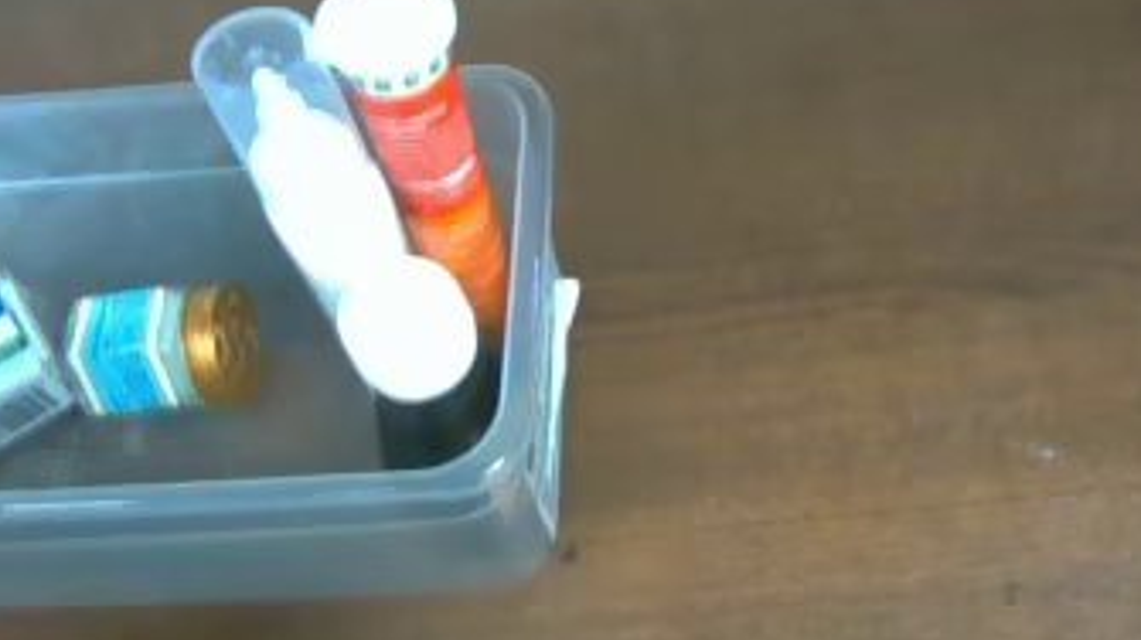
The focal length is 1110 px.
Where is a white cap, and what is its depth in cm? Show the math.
Position in the image: (403, 318)
Edges: (376, 265), (440, 393)
Size in pixels = √((440 − 376)² + (393 − 265)²) = 143 px
Real size ≈ 3.5 cm
Depth = focal length × real size / size in pixels = 1110 × 3.5 / 143 = 27.2 cm
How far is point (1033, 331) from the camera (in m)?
0.37
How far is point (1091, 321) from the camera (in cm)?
37.5
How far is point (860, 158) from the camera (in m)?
0.42
